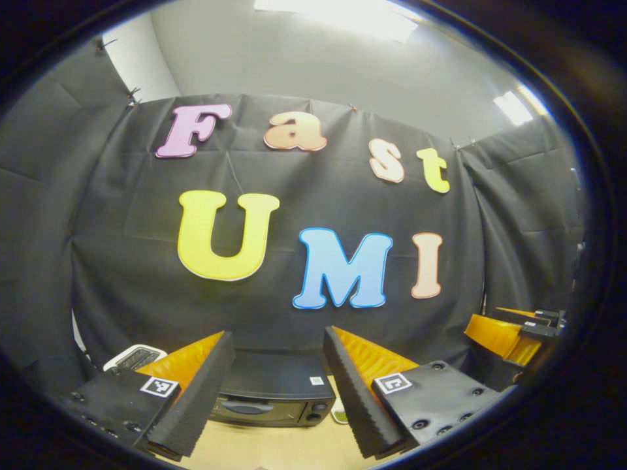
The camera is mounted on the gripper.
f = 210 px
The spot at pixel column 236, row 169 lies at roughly 0.702 m from the camera.
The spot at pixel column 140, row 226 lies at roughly 0.560 m from the camera.
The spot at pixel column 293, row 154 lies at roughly 0.765 m from the camera.
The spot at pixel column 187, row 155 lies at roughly 0.663 m from the camera.
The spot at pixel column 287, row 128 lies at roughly 0.792 m from the camera.
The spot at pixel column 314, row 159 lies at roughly 0.780 m from the camera.
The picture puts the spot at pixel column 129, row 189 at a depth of 0.562 m.
